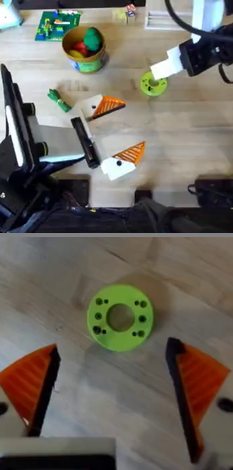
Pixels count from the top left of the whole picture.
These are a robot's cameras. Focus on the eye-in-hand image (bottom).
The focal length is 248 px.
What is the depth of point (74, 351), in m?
0.352
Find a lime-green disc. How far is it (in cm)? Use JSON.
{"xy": [120, 317], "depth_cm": 33.4}
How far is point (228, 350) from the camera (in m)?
0.325
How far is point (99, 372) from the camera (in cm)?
34.9
